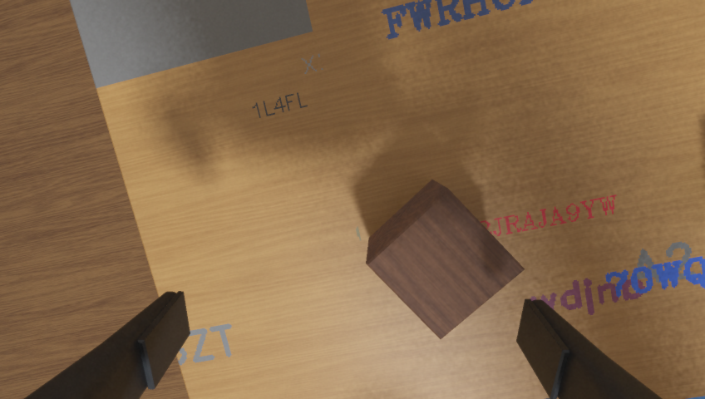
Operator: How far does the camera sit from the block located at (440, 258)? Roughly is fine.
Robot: about 0.13 m
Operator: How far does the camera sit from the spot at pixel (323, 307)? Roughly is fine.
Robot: about 0.18 m
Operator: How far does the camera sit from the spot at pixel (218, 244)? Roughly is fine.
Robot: about 0.18 m
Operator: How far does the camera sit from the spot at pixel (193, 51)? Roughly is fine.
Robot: about 0.17 m
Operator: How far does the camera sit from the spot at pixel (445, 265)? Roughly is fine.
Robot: about 0.13 m
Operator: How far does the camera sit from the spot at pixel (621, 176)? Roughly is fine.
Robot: about 0.16 m
